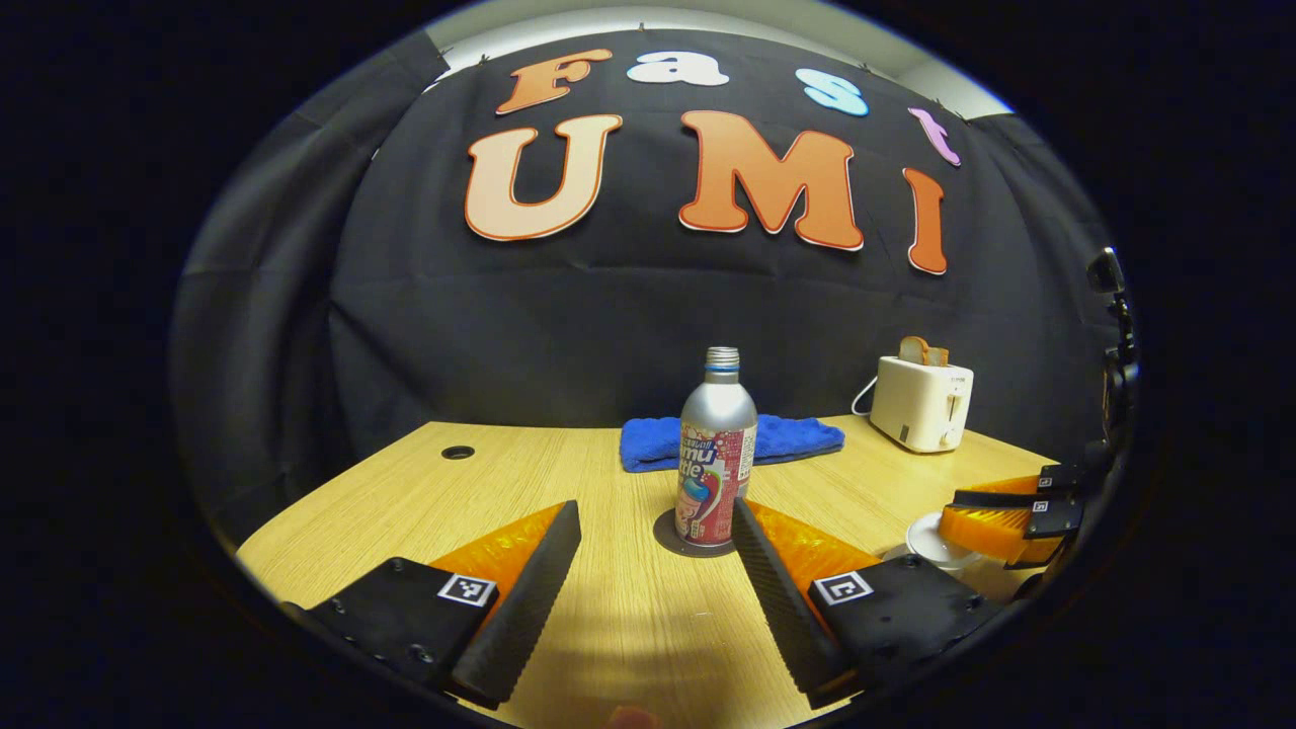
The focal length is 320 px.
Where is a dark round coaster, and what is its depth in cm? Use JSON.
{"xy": [663, 528], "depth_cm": 29.6}
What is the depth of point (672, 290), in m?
0.533
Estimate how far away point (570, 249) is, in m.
0.507
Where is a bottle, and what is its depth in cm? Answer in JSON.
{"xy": [717, 418], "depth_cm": 23.5}
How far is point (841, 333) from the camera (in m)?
0.583
